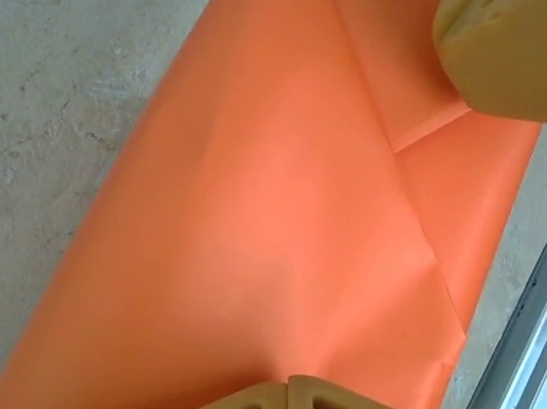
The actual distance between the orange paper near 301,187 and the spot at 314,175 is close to 0.003 meters.
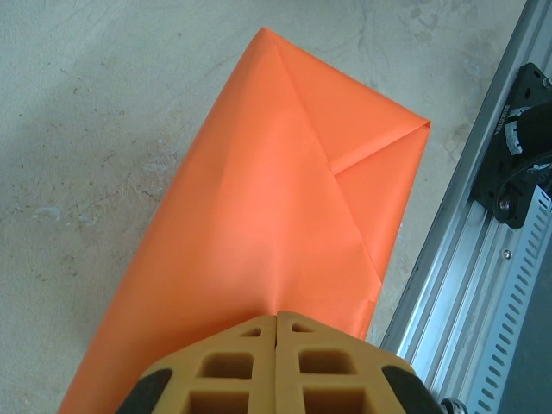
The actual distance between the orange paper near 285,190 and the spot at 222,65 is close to 0.200 meters.
